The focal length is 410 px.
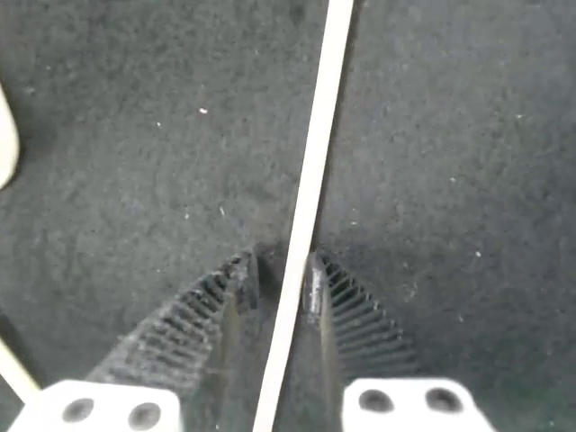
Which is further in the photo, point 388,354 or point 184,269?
point 184,269

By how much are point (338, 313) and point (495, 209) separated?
0.195ft

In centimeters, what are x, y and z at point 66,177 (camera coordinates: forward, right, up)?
(13.2, -7.0, 1.1)

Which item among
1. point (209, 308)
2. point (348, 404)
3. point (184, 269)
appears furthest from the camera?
point (184, 269)

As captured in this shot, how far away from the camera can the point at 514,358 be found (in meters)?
0.126

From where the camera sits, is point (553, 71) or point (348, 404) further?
point (553, 71)

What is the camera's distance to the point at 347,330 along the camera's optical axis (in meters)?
0.095

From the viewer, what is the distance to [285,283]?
132 millimetres

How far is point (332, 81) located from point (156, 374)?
89 millimetres

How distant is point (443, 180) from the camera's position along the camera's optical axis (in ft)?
0.400

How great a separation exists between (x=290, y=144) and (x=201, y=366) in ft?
0.220

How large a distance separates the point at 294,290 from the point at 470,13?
0.312 ft

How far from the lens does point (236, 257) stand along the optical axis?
0.421 ft

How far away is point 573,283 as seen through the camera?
0.405 ft

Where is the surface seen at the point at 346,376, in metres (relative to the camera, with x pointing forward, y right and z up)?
(0.082, 0.013, -0.033)

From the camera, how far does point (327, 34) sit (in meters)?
0.116

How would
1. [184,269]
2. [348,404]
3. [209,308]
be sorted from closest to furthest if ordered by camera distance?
[348,404] → [209,308] → [184,269]

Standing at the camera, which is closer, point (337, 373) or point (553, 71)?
point (337, 373)

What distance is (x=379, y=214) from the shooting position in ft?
0.415

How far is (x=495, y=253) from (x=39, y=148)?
5.75 inches

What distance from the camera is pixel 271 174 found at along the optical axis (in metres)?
0.125

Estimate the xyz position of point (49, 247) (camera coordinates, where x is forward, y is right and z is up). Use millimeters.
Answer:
(137, -78, -12)

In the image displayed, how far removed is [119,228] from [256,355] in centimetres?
6.2
